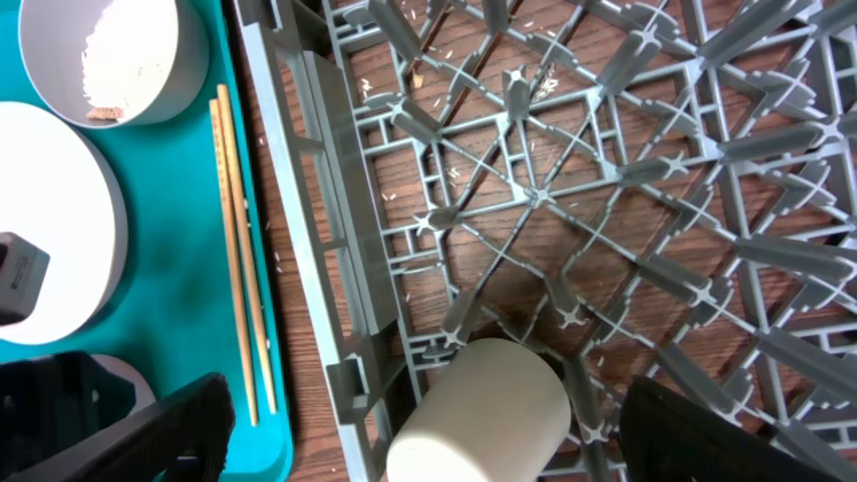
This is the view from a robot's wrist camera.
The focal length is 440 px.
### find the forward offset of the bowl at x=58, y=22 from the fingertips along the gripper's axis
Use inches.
9.9 inches or so.

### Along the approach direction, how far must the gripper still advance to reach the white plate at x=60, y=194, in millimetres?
It's 253 millimetres.

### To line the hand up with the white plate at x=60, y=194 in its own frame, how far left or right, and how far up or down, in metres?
It's 0.292 metres left and 0.039 metres down.

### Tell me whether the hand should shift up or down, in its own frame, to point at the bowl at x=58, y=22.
The gripper should go up.

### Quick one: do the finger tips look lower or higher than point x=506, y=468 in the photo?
In the photo, the finger tips appear higher than point x=506, y=468.

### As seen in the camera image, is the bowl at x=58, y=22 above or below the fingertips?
In the camera image, the bowl at x=58, y=22 is above the fingertips.

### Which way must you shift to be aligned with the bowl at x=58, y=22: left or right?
Left!

